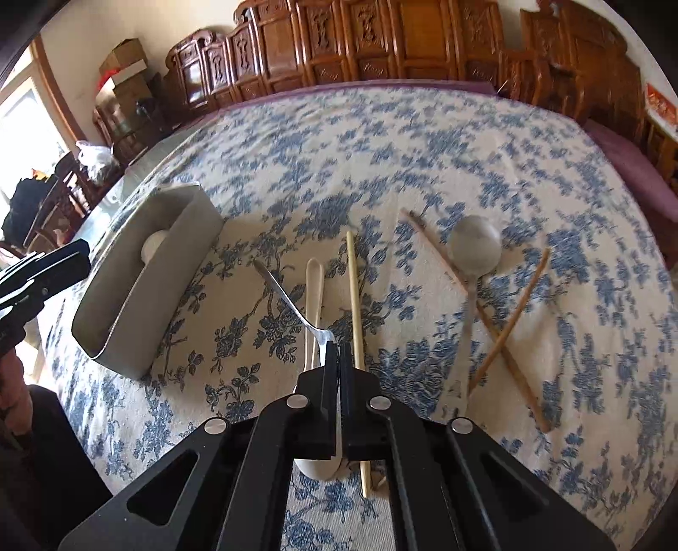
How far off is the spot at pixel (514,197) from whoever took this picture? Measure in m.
0.208 m

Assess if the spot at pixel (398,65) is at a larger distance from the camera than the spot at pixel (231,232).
yes

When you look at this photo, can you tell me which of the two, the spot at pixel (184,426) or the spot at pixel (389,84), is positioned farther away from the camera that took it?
the spot at pixel (389,84)

